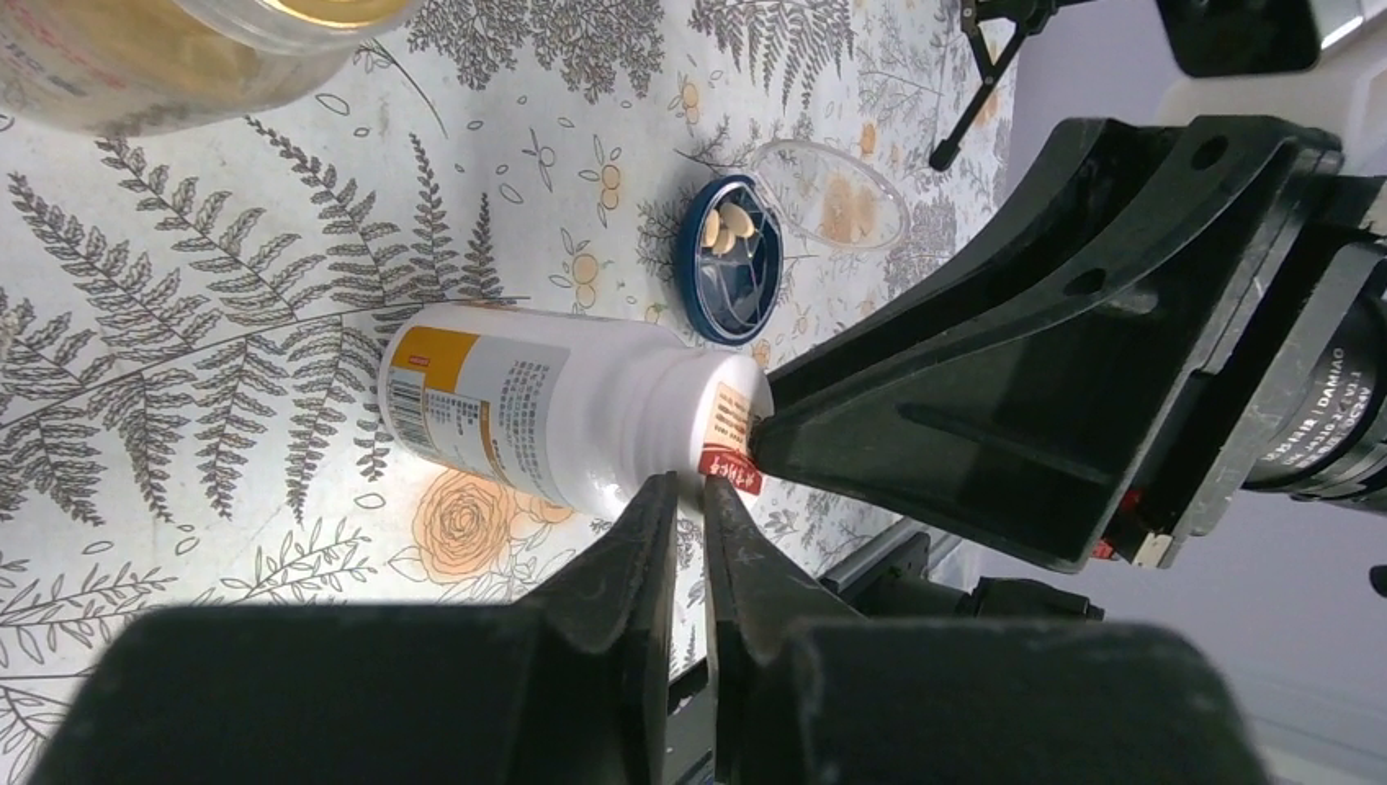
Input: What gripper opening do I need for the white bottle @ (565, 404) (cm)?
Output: ~4.6 centimeters.
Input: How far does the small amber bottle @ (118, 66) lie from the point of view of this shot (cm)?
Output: ~9.9 centimeters.
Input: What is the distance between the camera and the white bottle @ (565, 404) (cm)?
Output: ~15.9 centimeters.
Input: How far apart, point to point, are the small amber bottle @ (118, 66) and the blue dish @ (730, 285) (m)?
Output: ~0.240 meters.
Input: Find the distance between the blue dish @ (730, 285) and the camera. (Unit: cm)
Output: ~31.9 centimeters.
